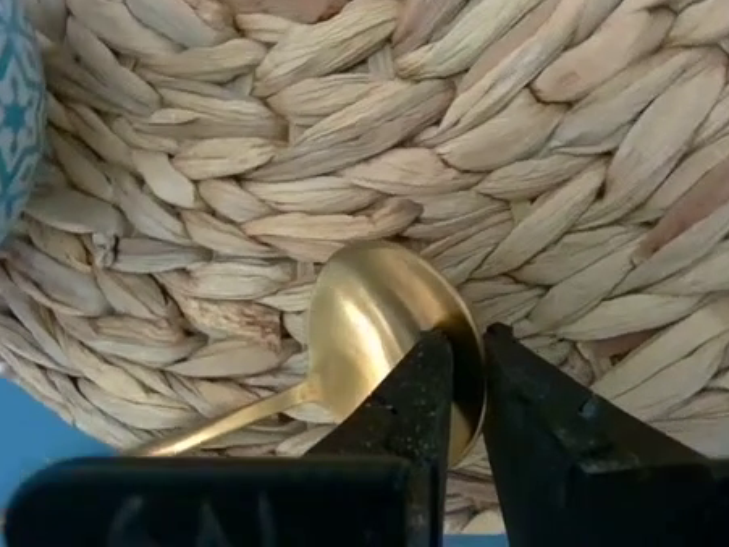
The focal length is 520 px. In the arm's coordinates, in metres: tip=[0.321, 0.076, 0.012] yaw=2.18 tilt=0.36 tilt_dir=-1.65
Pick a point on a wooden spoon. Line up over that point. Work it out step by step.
Wooden spoon: pixel (374, 335)
Going straight down, the gripper lands at: (466, 337)
Gap right in the image ≈ -0.018 m
Gap up in the image ≈ 0.002 m
Image right, in the arm's axes = (cos(yaw), sin(yaw)) = (cos(2.18), sin(2.18)) = (-0.572, 0.820)
Image up, in the arm's axes = (-sin(yaw), cos(yaw)) = (-0.820, -0.572)
Move = gap right · image right + gap up · image up = -0.018 · (-0.572, 0.820) + 0.002 · (-0.820, -0.572) = (0.009, -0.016) m
New position = tip + move = (0.321, 0.076) + (0.009, -0.016) = (0.330, 0.060) m
Length of the move = √(0.009² + (-0.016)²) = 0.018 m
Lined up before the move (within 0.02 m)? 0.018 < 0.02, so yes
